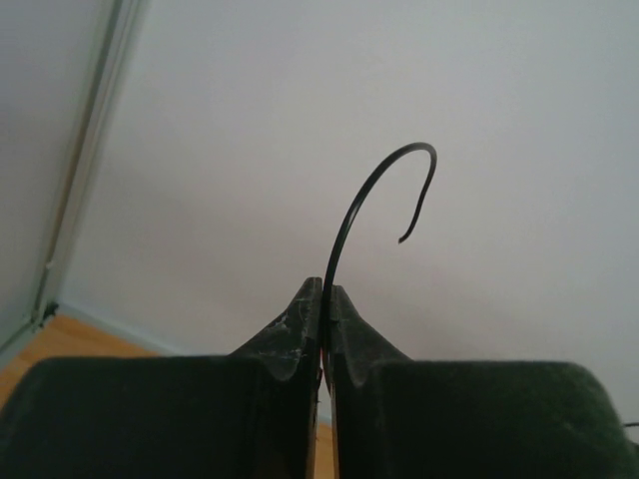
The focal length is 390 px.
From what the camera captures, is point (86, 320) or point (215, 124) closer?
point (215, 124)

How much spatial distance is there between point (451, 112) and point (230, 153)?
305 mm

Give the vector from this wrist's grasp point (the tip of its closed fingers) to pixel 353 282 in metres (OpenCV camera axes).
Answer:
(0.046, 0.046, 0.482)

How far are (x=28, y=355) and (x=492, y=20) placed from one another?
79.1 centimetres

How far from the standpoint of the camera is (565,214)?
560 millimetres

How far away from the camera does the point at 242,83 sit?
1.668ft

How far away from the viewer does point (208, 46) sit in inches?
19.40

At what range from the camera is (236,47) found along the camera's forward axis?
0.49m

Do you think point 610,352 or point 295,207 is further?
point 610,352

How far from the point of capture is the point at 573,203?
551 millimetres

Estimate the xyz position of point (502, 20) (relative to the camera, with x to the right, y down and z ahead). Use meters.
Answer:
(0.214, -0.269, 0.464)

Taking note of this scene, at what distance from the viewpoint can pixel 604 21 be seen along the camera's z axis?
1.506 feet

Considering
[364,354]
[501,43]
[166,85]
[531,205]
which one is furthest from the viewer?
[531,205]

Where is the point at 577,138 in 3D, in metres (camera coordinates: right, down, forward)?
(0.336, -0.140, 0.514)

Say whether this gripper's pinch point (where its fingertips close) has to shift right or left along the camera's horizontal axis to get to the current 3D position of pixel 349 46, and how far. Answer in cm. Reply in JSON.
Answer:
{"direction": "right", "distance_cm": 3.1}

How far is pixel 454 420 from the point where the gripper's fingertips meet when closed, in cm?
11.9

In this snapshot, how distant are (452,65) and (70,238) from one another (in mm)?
620

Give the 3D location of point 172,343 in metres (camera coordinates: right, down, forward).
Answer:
(-0.283, 0.186, 0.715)

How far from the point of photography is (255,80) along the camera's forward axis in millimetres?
506

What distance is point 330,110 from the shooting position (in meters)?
0.52

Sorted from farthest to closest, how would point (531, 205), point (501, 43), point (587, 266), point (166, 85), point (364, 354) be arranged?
point (587, 266), point (531, 205), point (166, 85), point (501, 43), point (364, 354)

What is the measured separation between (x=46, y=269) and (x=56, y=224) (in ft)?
0.31

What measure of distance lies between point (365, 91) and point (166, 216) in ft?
1.14

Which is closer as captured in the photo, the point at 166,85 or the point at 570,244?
the point at 166,85

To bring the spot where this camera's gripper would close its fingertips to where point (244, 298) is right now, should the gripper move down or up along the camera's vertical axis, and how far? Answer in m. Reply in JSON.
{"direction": "down", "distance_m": 0.076}

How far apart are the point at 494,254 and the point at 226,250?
0.42m

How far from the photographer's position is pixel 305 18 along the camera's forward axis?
0.47 metres
